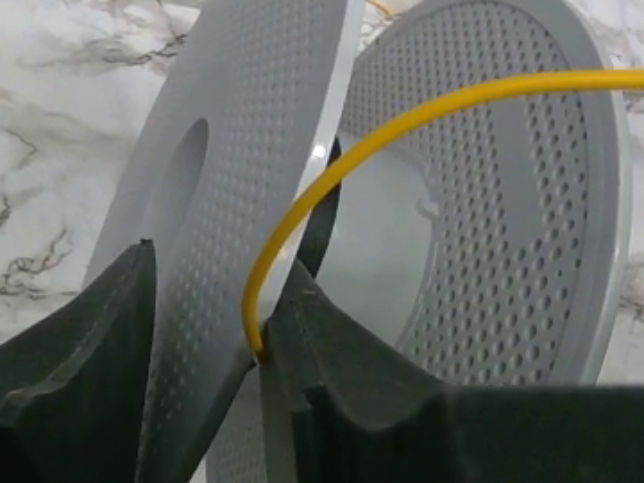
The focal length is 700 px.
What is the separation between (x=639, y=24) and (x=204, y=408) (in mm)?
449

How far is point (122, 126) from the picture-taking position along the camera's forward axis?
29.4 cm

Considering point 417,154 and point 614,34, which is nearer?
point 417,154

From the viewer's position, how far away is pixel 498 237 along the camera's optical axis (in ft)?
0.555

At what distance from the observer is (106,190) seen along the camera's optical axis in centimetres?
28.8

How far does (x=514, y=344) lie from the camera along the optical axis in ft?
0.518

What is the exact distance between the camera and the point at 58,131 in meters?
0.280

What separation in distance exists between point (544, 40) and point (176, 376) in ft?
0.378

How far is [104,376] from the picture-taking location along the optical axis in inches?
3.55

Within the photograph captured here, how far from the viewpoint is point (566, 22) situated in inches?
6.49

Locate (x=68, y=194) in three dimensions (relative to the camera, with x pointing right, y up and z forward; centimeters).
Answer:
(-10.5, 1.9, 28.0)

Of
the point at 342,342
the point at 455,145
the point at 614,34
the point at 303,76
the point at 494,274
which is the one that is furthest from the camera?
the point at 614,34

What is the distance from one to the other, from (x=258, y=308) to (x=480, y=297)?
2.98 inches

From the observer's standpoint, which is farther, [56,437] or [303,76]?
[303,76]

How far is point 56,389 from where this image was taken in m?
0.072

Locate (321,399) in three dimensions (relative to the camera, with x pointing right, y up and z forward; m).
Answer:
(0.000, -0.016, 0.074)

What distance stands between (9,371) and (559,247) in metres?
0.111

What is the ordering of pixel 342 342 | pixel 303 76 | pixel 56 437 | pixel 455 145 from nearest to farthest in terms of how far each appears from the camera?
pixel 56 437
pixel 342 342
pixel 303 76
pixel 455 145

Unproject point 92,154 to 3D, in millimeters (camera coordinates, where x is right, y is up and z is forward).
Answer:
(-97, 36, 287)

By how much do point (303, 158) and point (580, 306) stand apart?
0.209 feet

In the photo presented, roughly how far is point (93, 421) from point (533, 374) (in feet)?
0.311

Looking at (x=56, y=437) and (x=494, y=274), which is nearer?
(x=56, y=437)

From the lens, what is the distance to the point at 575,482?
34mm
